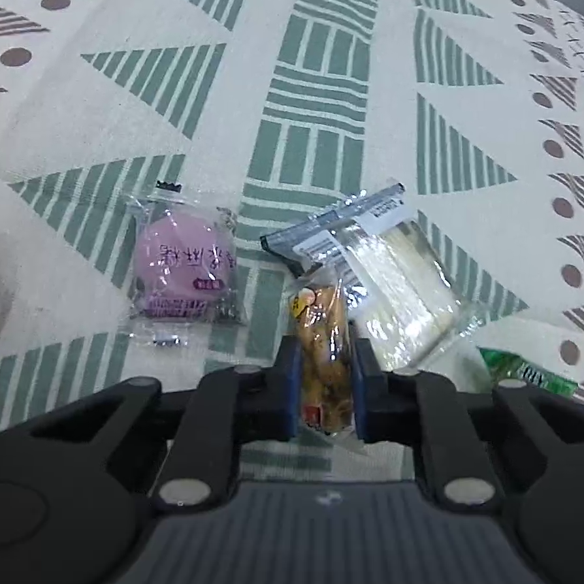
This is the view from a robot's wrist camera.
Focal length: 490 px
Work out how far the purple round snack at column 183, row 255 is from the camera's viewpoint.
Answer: 16.6 centimeters
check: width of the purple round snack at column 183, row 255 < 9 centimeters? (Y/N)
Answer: Y
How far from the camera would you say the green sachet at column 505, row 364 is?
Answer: 19.4 centimeters
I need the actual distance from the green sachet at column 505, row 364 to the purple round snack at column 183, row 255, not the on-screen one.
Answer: 13.9 centimeters
